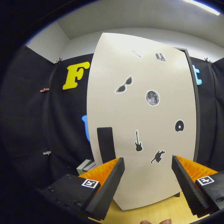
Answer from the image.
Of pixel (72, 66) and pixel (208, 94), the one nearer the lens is pixel (208, 94).
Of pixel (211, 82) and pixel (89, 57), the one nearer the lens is pixel (211, 82).
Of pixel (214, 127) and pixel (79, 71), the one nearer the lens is pixel (214, 127).
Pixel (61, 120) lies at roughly 86.6 cm from the camera.
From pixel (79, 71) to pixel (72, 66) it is 15.5 cm.
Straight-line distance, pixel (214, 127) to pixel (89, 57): 142.0 cm.
